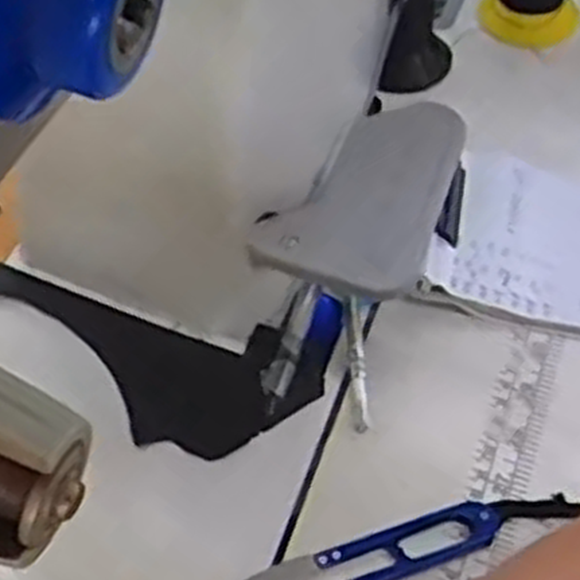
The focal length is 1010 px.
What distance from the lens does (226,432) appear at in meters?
0.460

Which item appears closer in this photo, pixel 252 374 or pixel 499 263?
pixel 252 374

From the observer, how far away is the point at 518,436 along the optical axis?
1.572 feet

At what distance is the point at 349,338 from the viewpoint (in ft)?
1.656

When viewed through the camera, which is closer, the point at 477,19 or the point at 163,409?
the point at 163,409

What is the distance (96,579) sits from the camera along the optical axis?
41.9cm

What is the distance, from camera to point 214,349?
49.6 centimetres

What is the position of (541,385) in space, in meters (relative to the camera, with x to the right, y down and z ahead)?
(0.123, 0.047, 0.497)

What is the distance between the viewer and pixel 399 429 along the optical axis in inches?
18.74

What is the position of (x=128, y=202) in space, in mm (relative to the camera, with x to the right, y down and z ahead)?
(-71, -38, 438)

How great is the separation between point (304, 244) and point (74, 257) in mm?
132

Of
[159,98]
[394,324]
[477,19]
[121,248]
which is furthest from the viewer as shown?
[477,19]

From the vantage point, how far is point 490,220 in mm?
540

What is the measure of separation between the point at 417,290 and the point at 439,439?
8.1 centimetres

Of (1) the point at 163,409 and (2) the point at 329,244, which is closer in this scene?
(2) the point at 329,244

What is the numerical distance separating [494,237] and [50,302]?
23.4 centimetres

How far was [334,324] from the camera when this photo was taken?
1.659 feet

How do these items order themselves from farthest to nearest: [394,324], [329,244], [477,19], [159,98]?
1. [477,19]
2. [394,324]
3. [329,244]
4. [159,98]

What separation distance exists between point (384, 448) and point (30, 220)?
198mm

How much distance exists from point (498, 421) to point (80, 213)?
22.0 centimetres

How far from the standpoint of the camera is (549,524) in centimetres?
44.8

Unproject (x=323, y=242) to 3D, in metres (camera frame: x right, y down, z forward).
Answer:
(0.014, -0.019, 0.415)

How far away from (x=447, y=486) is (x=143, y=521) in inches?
5.49
